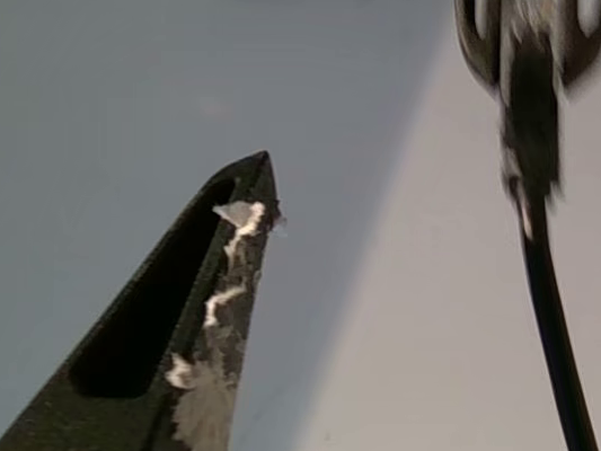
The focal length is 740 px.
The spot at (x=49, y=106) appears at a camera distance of 44.7 cm.
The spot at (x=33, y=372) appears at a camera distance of 38.4 cm.
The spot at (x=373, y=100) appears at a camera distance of 42.5 cm.
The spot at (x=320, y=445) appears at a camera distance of 35.4 cm.
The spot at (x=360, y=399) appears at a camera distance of 35.8 cm.
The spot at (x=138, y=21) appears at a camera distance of 46.6 cm.
